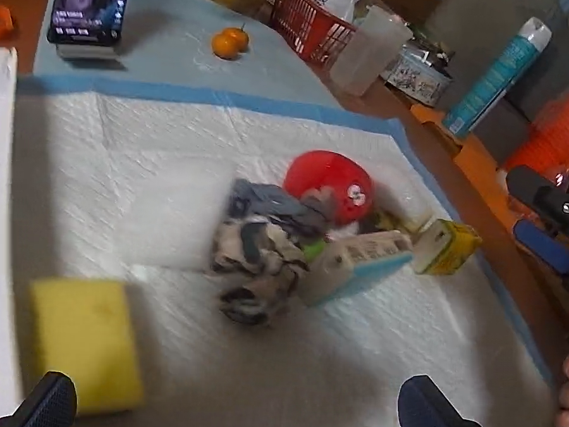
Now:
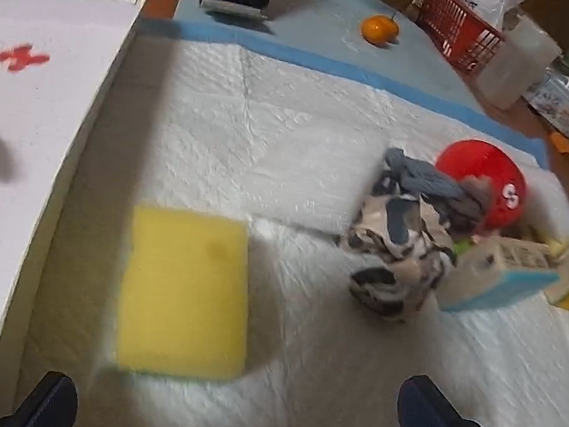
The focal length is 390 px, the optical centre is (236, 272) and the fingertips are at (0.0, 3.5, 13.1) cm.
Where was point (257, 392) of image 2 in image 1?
[159, 412]
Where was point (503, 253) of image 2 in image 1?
[350, 253]
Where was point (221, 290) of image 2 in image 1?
[111, 340]
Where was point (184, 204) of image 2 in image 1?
[68, 267]
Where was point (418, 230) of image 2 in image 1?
[269, 249]
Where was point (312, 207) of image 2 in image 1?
[174, 251]
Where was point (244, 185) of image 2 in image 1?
[117, 239]
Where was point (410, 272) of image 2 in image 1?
[266, 288]
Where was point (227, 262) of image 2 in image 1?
[111, 315]
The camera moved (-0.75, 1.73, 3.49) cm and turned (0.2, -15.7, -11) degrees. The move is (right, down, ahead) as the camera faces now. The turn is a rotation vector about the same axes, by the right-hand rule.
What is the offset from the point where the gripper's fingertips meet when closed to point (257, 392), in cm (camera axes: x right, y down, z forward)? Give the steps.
In image 1: (159, 412)
Lens distortion: too large to triangulate
Depth: about 14.7 cm
Right of the camera: about 0.8 cm
Down from the camera: about 4.7 cm
From the fingertips = (right, down, depth) - fingertips = (0.8, 4.7, 14.7) - (0.0, 3.5, 13.1) = (0.8, 1.2, 1.6) cm
Would the fingertips close on that exact spot? maybe
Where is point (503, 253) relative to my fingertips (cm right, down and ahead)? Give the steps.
In image 1: (350, 253)
Lens distortion: too large to triangulate
Depth: about 16.0 cm
Right of the camera: about 13.2 cm
Down from the camera: about -0.9 cm
From the fingertips = (right, down, depth) - fingertips = (13.2, -0.9, 16.0) - (0.0, 3.5, 13.1) = (13.2, -4.4, 2.9) cm
Would the fingertips close on that exact spot? no
